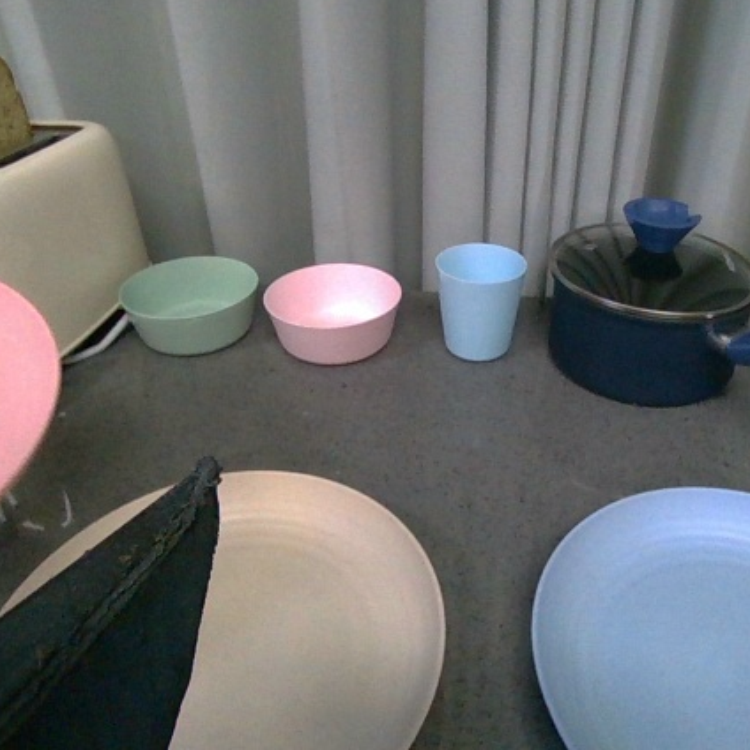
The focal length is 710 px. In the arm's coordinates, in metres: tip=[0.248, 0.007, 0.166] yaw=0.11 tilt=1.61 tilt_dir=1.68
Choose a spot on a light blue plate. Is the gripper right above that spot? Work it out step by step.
Light blue plate: at (701, 627)
Spot straight below the gripper: below the picture
Offset right in the picture ≈ 0.123 m
Offset up in the picture ≈ 0.180 m
Picture right, in the arm's axes = (cos(yaw), sin(yaw)) = (cos(0.11), sin(0.11)) = (0.994, 0.110)
Picture up, in the arm's axes = (-sin(yaw), cos(yaw)) = (-0.110, 0.994)
Move = offset right × picture right + offset up × picture up = 0.123 × (0.994, 0.110) + 0.180 × (-0.110, 0.994) = (0.102, 0.192) m
Target = tip + move = (0.248, 0.007) + (0.102, 0.192) = (0.350, 0.199) m
Length of the move = √(0.102² + 0.192²) = 0.217 m
Lined up (within 0.02 m)? 0.217 ≥ 0.02, so no
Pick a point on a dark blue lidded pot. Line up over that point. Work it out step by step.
Dark blue lidded pot: at (658, 315)
Spot straight below the gripper: below the picture
Offset right in the picture ≈ 0.138 m
Offset up in the picture ≈ 0.370 m
Picture right, in the arm's axes = (cos(yaw), sin(yaw)) = (cos(0.11), sin(0.11)) = (0.994, 0.110)
Picture up, in the arm's axes = (-sin(yaw), cos(yaw)) = (-0.110, 0.994)
Move = offset right × picture right + offset up × picture up = 0.138 × (0.994, 0.110) + 0.370 × (-0.110, 0.994) = (0.096, 0.383) m
Target = tip + move = (0.248, 0.007) + (0.096, 0.383) = (0.344, 0.390) m
Length of the move = √(0.096² + 0.383²) = 0.395 m
Lined up to begin with (within 0.02 m)? 0.395 ≥ 0.02, so no
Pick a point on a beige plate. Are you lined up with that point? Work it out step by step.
Beige plate: at (322, 609)
Spot straight below the gripper: below the picture
Offset right in the picture ≈ -0.078 m
Offset up in the picture ≈ 0.182 m
Picture right, in the arm's axes = (cos(yaw), sin(yaw)) = (cos(0.11), sin(0.11)) = (0.994, 0.110)
Picture up, in the arm's axes = (-sin(yaw), cos(yaw)) = (-0.110, 0.994)
Move = offset right × picture right + offset up × picture up = -0.078 × (0.994, 0.110) + 0.182 × (-0.110, 0.994) = (-0.098, 0.172) m
Target = tip + move = (0.248, 0.007) + (-0.098, 0.172) = (0.150, 0.179) m
Length of the move = √((-0.098)² + 0.172²) = 0.198 m
Lined up (within 0.02 m)? 0.198 ≥ 0.02, so no
